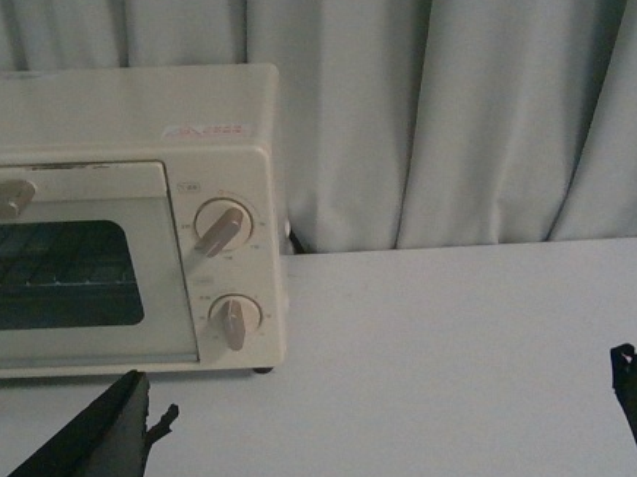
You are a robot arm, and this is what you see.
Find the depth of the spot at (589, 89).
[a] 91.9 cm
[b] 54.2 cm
[b] 54.2 cm

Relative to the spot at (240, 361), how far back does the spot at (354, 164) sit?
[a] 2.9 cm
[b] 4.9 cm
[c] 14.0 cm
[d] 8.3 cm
[c] 14.0 cm

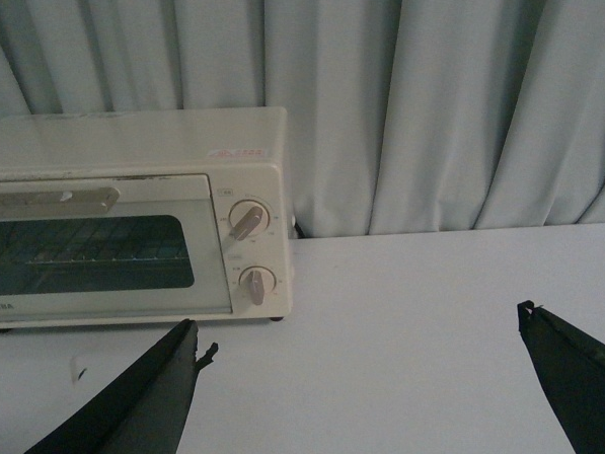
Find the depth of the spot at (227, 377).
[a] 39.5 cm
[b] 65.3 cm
[a] 39.5 cm

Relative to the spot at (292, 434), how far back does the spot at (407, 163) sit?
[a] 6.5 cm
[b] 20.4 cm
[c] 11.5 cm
[b] 20.4 cm

